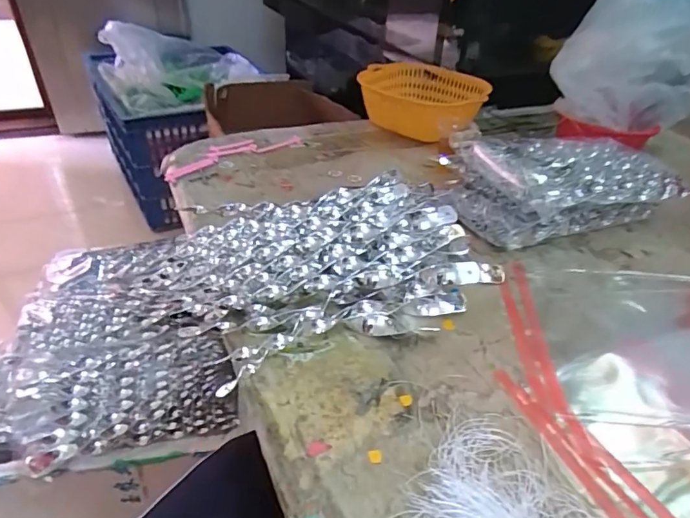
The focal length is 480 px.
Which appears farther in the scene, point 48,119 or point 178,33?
point 48,119

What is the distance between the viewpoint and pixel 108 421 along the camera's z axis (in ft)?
2.497

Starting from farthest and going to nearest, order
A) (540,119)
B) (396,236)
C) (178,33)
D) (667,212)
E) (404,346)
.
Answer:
(178,33), (540,119), (667,212), (396,236), (404,346)

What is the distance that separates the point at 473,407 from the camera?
1.377ft

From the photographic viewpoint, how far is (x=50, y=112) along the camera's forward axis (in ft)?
7.567

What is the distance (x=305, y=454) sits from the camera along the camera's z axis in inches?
14.87

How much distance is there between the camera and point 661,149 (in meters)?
1.011

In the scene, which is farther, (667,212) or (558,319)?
(667,212)

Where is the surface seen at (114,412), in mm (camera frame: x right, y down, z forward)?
(-362, 243, 769)

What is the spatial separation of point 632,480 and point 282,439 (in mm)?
285

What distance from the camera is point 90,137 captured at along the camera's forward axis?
2.459 metres

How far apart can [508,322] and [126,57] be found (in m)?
1.803

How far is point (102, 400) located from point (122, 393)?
2.9 cm

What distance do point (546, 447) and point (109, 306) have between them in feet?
2.573

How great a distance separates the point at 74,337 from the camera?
826 millimetres

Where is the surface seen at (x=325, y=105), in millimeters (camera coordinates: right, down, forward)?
(-58, -472, 1502)

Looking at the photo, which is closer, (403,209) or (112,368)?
(403,209)

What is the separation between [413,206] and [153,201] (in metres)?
1.393

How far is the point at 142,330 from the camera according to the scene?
2.846 ft

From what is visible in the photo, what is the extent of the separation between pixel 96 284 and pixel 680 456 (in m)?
0.966

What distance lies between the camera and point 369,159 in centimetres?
84.5

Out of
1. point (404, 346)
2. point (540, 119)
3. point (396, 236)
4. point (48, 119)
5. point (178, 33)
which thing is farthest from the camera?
point (48, 119)

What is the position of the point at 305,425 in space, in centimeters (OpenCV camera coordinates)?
(-3.2, 14.1, 40.2)
